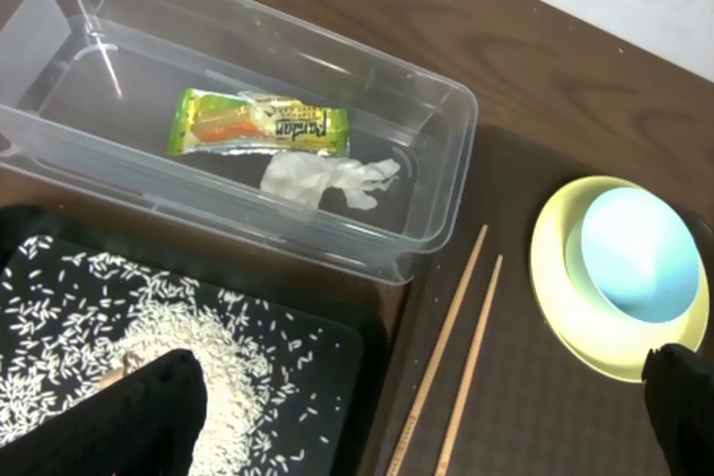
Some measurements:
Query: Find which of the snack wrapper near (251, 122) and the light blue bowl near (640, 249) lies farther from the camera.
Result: the light blue bowl
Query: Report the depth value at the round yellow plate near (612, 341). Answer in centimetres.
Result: 44.9 cm
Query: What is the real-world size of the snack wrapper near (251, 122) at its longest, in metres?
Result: 0.131 m
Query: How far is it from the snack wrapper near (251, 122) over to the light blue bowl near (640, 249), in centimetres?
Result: 36.5 cm
